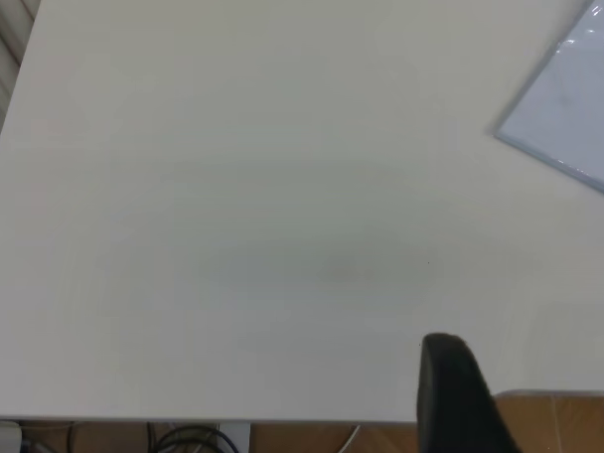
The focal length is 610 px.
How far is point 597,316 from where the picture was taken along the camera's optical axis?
476mm

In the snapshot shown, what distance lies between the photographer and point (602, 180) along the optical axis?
0.525 metres

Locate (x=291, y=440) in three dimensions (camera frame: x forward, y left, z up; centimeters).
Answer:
(124.0, 2.1, -43.8)

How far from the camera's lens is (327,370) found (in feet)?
1.528

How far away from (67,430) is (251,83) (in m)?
0.967

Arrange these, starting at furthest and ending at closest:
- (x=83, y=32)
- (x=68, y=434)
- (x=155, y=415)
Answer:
(x=68, y=434)
(x=83, y=32)
(x=155, y=415)

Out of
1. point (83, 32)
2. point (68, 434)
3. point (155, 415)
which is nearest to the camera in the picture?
point (155, 415)

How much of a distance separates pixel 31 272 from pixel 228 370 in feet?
0.624

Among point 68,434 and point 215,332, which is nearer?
point 215,332

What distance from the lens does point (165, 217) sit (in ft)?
1.748

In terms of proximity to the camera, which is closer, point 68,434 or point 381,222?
point 381,222

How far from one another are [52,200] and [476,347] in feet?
1.253

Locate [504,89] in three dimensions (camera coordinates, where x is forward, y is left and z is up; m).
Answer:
(0.577, -0.190, 0.128)

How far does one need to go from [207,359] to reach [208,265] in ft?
0.260

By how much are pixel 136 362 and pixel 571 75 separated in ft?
1.507

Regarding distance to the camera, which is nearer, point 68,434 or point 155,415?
point 155,415

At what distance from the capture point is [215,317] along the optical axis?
1.603 feet

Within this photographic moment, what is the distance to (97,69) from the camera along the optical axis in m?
0.612

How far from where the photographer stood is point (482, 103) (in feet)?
1.873

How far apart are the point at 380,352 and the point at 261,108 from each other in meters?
0.257

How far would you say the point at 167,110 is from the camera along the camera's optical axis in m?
0.584

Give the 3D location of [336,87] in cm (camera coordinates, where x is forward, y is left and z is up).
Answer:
(58.7, -3.3, 13.3)

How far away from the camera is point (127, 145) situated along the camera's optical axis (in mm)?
569
